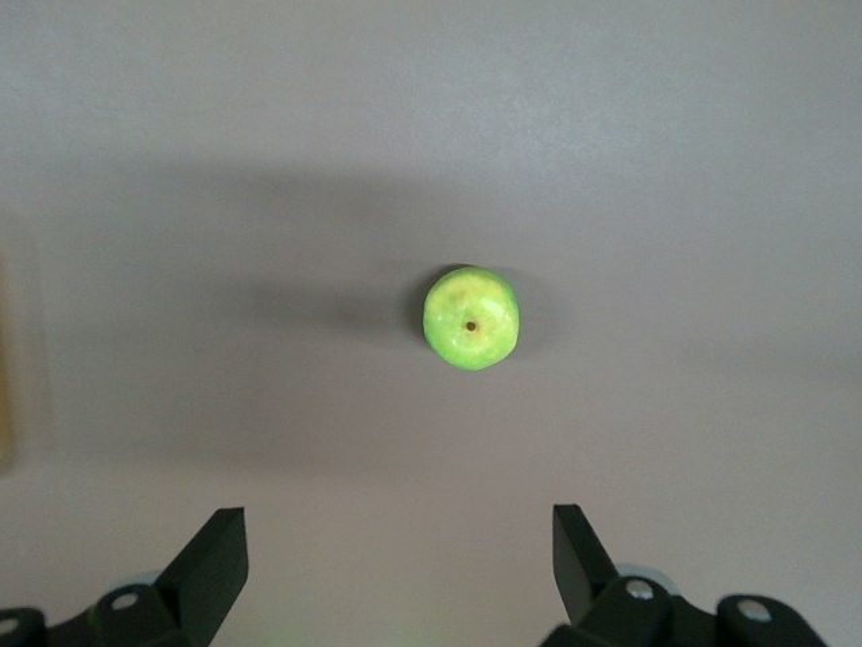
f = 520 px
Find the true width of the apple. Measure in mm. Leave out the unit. 74
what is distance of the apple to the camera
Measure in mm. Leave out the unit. 402
